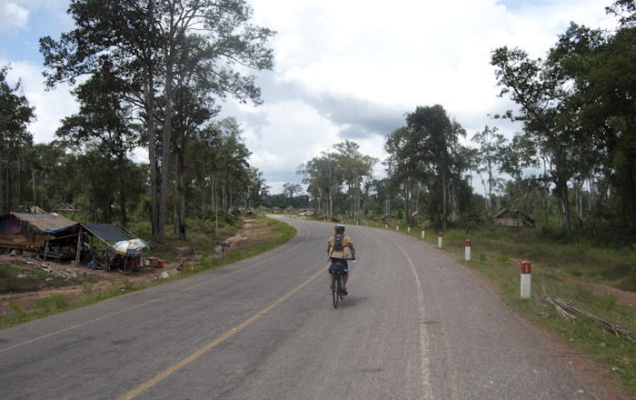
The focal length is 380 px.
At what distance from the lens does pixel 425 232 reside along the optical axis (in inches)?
1277

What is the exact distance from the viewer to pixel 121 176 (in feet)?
108

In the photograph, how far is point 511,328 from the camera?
6.28m

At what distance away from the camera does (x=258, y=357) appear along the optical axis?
5.04 meters

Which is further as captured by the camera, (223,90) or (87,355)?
(223,90)

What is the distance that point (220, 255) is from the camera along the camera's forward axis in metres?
26.1

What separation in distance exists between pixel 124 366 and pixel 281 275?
318 inches

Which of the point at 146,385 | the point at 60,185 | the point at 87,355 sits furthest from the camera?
the point at 60,185

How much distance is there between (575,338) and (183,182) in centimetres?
2883

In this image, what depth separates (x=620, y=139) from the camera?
21656 millimetres

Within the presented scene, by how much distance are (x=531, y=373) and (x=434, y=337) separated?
154 centimetres

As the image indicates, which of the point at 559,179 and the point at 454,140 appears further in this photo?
the point at 454,140

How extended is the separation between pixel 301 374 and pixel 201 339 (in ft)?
7.20

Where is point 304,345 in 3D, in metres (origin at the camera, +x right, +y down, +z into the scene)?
(-0.19, 2.10, 5.53)

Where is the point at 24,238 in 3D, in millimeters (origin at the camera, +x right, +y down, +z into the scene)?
(-14983, 1968, 19422)

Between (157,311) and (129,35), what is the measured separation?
2015cm

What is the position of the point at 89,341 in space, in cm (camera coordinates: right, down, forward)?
(-369, 228, 615)

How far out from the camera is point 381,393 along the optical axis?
12.8 feet

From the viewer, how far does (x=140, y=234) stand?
94.9ft

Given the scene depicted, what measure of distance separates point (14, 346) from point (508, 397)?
7154 mm

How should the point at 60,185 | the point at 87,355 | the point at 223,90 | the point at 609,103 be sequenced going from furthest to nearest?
the point at 60,185, the point at 223,90, the point at 609,103, the point at 87,355

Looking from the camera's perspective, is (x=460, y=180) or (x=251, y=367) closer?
(x=251, y=367)

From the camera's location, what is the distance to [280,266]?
15.5 meters
